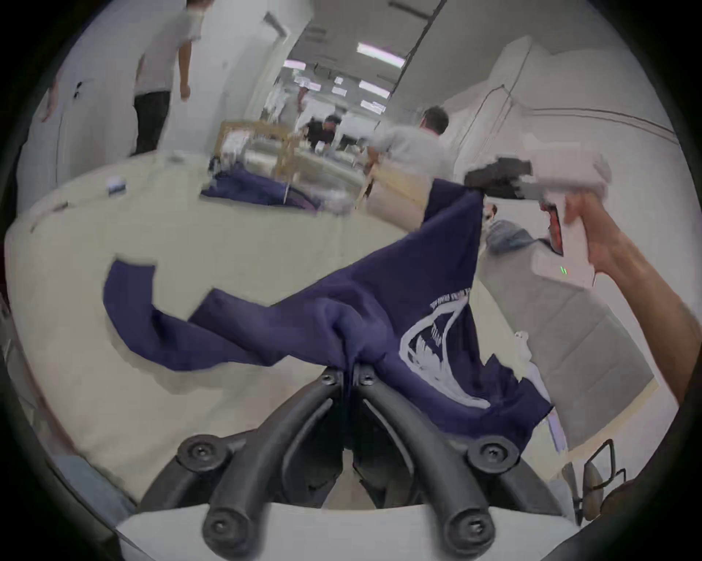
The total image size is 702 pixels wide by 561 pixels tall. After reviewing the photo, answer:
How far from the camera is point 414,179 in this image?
1090 mm

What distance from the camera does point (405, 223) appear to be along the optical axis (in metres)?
1.26

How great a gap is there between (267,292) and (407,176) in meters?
1.09

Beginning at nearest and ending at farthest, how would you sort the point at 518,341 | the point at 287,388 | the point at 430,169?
1. the point at 287,388
2. the point at 518,341
3. the point at 430,169

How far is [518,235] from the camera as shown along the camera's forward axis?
82.0 centimetres

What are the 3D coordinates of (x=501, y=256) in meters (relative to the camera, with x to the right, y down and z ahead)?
(0.822, -0.134, 0.942)

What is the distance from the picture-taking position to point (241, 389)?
0.656ft

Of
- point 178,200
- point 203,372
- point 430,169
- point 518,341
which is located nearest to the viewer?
point 203,372

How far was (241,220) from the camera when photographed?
0.47m

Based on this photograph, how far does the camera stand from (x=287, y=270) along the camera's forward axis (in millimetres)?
404

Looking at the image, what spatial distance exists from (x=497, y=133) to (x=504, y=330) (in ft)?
12.79

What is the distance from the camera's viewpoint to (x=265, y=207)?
0.59 m

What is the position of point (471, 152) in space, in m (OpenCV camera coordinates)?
(2.102, -2.260, 2.792)

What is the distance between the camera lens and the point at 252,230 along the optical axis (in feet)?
1.50

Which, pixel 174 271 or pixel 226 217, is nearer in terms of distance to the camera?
pixel 174 271

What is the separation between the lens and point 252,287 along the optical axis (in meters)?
0.33

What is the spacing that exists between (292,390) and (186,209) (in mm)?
499

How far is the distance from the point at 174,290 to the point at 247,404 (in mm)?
204

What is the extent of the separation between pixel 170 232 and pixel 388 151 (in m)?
1.31

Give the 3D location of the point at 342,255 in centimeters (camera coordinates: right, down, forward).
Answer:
(-2.3, -7.0, 55.2)

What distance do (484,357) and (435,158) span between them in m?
1.20

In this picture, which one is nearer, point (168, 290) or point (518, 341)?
point (168, 290)

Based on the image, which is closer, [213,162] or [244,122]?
[213,162]
